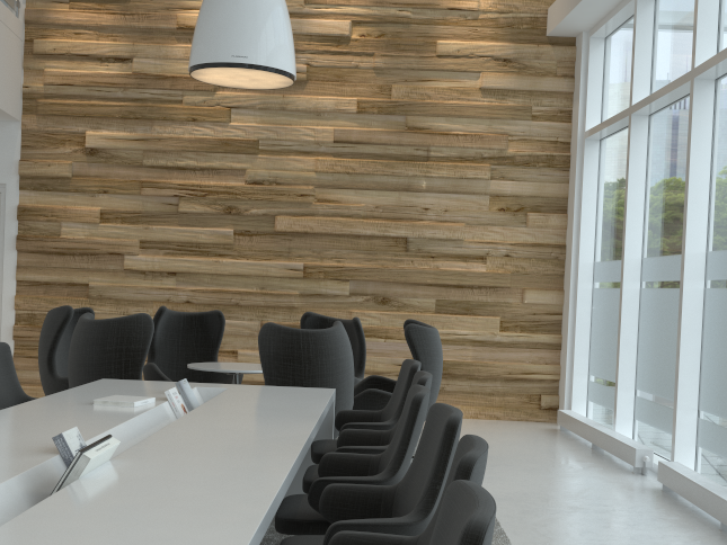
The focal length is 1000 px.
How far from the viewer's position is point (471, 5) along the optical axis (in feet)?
36.5

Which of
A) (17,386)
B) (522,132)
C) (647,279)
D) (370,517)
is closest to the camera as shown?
(370,517)

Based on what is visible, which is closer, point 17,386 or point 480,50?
point 17,386

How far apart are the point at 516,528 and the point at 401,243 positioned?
18.5 ft

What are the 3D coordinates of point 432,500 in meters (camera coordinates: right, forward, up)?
(0.23, 3.35, -0.77)

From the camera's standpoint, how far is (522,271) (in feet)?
36.3

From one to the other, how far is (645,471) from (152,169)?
6.41 meters

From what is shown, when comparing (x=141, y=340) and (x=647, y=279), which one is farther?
(x=647, y=279)

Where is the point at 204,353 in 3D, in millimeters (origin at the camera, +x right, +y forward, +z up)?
(-1535, 9740, -783)

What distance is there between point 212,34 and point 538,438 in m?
4.86

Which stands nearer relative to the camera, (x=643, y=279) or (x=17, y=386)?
(x=17, y=386)

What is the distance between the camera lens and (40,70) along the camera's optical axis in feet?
37.6

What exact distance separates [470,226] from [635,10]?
2981mm

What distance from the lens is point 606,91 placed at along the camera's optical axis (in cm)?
1060

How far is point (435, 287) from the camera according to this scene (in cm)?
1113

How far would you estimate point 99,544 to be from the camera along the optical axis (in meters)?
2.44

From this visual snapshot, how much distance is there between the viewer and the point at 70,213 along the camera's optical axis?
11375mm

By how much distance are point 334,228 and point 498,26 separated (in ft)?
9.46

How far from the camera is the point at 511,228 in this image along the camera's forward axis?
1109 cm

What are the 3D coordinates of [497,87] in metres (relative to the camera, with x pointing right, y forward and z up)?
(1.49, 11.10, 2.05)

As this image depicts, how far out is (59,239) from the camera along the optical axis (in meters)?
11.4

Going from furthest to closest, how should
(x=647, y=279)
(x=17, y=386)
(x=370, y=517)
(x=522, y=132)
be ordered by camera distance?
1. (x=522, y=132)
2. (x=647, y=279)
3. (x=17, y=386)
4. (x=370, y=517)

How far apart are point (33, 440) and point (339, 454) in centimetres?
137
